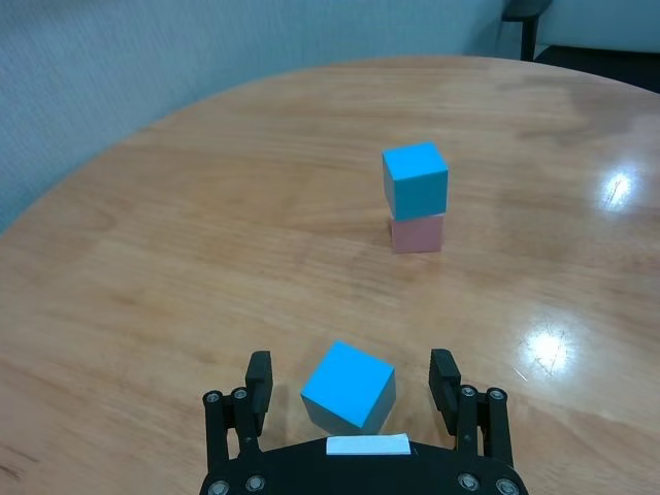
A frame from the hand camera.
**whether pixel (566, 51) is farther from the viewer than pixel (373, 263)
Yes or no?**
Yes.

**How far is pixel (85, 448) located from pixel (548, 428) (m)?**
0.218

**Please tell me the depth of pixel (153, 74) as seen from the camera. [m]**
0.439

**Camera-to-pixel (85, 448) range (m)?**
0.199

